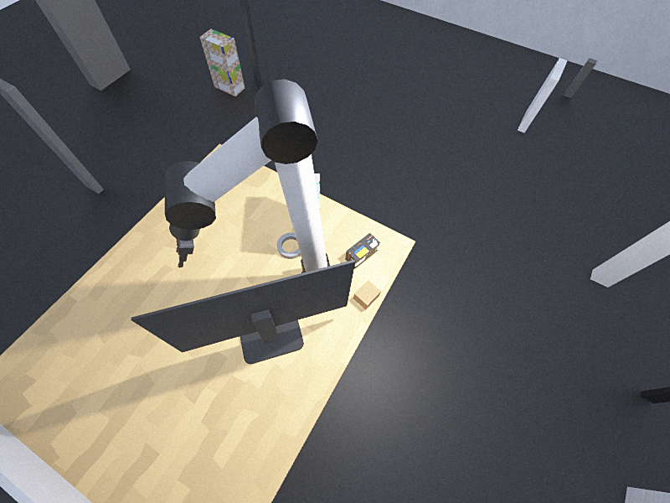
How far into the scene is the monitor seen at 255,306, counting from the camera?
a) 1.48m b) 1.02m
b)
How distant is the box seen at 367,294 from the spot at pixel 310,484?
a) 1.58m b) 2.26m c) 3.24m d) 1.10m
d)
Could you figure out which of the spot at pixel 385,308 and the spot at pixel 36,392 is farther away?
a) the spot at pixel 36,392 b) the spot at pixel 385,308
b)
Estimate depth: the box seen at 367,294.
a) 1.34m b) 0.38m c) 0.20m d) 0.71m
a)
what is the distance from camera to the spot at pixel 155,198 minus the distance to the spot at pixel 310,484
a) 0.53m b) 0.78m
b)
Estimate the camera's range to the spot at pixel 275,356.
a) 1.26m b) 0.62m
a)
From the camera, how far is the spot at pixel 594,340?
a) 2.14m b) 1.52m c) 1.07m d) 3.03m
a)
